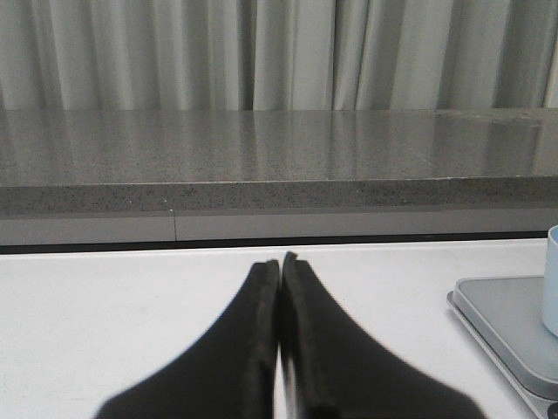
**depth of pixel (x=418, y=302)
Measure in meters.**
About 0.469 m

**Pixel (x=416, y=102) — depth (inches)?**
About 47.7 in

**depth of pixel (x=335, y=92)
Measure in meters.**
About 1.175 m

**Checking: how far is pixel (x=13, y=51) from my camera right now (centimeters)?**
About 104.8 cm

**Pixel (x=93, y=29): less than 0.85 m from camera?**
No

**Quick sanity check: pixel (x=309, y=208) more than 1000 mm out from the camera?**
No

